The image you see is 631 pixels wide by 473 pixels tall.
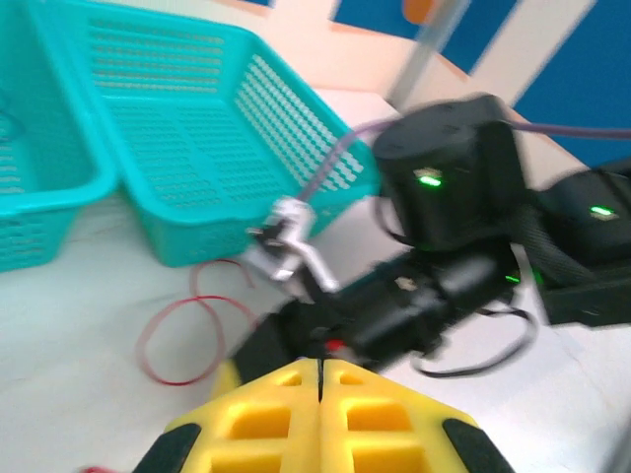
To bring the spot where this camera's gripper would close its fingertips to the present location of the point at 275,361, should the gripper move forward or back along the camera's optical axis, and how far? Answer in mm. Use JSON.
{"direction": "forward", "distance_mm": 119}

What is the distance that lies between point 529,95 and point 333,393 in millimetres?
808

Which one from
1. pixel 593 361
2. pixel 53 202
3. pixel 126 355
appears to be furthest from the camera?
pixel 593 361

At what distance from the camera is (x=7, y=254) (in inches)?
10.63

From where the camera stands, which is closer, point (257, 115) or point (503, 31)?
point (257, 115)

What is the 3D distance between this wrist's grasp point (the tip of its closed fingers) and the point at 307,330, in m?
0.114

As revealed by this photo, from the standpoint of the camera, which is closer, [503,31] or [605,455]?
[605,455]

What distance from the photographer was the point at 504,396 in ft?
1.312

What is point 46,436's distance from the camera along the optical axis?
0.776 ft

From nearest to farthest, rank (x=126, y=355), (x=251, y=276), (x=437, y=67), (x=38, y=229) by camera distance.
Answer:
(x=38, y=229) < (x=126, y=355) < (x=251, y=276) < (x=437, y=67)

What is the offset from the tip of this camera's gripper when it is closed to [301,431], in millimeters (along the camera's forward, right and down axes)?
(-31, -4, -3)

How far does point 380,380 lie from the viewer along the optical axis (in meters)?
0.079

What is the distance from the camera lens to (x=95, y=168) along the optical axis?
26.7 centimetres

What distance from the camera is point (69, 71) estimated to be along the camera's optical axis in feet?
1.065

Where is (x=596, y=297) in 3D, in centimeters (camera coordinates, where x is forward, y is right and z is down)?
(17.9, 13.1, 2.9)

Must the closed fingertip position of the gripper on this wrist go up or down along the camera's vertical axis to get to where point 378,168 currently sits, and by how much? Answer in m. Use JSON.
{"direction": "up", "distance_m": 0.068}

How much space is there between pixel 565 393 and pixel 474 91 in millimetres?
596

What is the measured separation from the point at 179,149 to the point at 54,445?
333 millimetres

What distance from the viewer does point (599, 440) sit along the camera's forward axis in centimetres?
40.9

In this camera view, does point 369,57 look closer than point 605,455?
No

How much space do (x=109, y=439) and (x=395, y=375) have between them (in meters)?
0.240

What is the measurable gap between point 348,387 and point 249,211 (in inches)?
8.99

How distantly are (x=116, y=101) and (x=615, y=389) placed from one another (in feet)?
2.366

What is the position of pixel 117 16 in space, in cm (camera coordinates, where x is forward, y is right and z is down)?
(44.2, -22.9, -25.3)

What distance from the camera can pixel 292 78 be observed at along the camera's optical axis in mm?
498

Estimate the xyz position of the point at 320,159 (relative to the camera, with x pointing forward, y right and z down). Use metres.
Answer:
(0.469, 0.006, -0.093)

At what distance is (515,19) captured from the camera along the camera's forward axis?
0.714m
